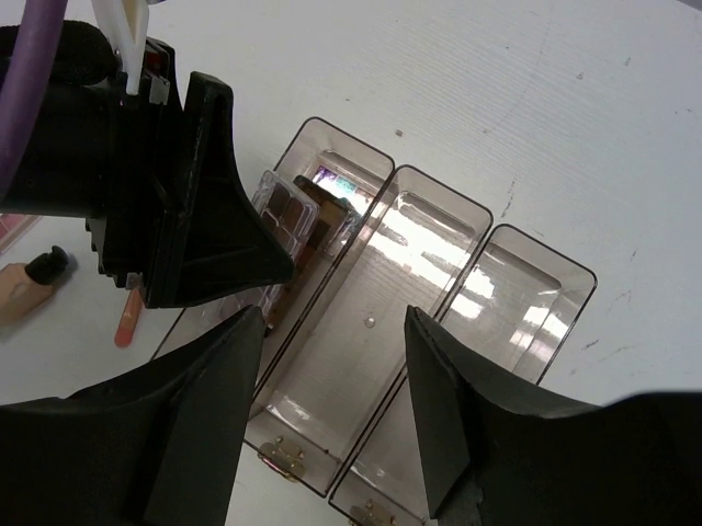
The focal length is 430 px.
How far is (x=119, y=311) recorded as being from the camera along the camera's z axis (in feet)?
1.261

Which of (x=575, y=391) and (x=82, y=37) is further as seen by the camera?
(x=575, y=391)

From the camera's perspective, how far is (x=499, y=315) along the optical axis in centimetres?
34.9

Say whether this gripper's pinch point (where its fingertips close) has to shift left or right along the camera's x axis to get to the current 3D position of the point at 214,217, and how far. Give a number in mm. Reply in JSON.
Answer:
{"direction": "left", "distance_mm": 56}

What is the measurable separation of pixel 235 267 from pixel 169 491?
0.150m

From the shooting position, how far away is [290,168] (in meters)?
0.347

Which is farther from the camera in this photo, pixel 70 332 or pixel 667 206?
pixel 70 332

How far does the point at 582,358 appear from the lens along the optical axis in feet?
1.110

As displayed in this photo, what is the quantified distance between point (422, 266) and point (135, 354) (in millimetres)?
263

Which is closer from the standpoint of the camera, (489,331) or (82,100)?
(82,100)

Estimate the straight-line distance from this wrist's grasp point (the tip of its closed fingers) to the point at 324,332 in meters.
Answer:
0.216

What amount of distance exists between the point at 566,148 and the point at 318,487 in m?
0.330

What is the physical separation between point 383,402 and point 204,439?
0.896ft

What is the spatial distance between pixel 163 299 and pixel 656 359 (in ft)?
1.171

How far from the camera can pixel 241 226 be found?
0.208 m

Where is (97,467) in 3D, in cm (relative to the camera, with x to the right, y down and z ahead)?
(-3.4, 2.6, 5.6)

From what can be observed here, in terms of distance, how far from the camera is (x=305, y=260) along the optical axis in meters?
0.351

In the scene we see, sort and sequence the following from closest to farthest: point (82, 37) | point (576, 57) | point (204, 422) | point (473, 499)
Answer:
point (473, 499) → point (204, 422) → point (82, 37) → point (576, 57)

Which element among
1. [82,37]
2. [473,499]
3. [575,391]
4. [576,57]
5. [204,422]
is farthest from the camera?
[576,57]

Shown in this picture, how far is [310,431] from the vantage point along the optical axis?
0.355 m

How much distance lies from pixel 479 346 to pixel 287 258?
190 mm

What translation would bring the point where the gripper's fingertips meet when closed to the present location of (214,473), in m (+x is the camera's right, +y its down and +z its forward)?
(-0.026, 0.032, -0.048)

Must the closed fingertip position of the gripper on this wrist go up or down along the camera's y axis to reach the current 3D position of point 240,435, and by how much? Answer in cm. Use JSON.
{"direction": "down", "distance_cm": 3.2}

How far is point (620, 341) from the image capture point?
0.337 meters

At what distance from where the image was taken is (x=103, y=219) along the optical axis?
0.572ft

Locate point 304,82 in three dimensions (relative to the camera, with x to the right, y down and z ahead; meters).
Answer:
(-0.043, -0.170, 0.388)

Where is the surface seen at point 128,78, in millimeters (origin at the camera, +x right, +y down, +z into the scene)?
(-80, -69, 153)
